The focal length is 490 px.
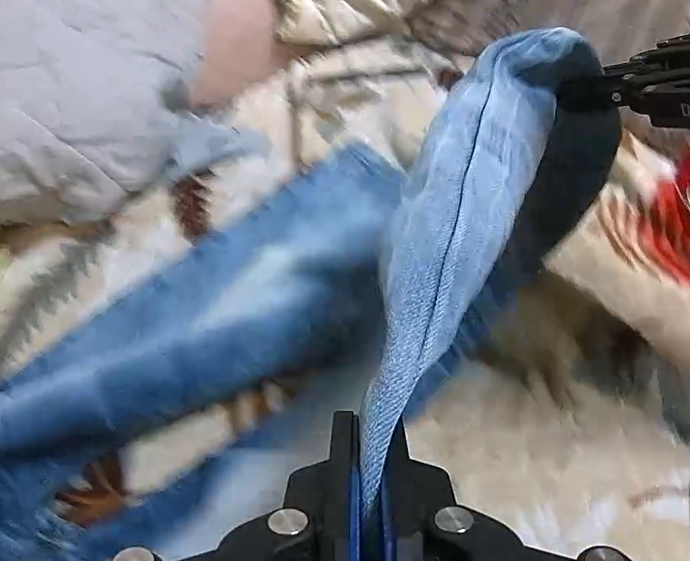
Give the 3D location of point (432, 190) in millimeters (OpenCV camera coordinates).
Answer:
(26, -27, 145)

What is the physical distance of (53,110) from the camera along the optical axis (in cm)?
34.3

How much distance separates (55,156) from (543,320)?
39.2cm

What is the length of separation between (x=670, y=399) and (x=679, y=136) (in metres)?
0.336

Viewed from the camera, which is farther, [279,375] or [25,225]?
[25,225]

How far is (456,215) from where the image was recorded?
0.140 m

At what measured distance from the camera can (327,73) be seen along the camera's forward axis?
0.644 meters

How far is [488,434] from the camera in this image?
0.267 m

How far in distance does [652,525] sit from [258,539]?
0.814 feet

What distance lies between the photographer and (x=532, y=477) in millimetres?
243

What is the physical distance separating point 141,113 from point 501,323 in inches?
13.67

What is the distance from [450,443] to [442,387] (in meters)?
0.039

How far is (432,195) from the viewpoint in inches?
5.67

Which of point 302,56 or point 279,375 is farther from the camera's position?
point 302,56

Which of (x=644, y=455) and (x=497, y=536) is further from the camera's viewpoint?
(x=644, y=455)

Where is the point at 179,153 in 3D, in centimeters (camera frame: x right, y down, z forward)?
(-17.8, -13.6, 49.3)

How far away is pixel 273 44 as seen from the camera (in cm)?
61.4

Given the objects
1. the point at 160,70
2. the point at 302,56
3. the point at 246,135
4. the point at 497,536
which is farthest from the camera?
the point at 302,56

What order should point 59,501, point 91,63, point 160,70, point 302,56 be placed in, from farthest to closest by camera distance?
point 302,56 > point 160,70 > point 91,63 > point 59,501

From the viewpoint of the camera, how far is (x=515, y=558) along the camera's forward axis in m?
0.063

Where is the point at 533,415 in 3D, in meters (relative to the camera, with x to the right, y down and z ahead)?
(0.112, 0.080, 0.268)

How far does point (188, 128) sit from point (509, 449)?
1.594ft

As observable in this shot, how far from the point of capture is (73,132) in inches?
13.86
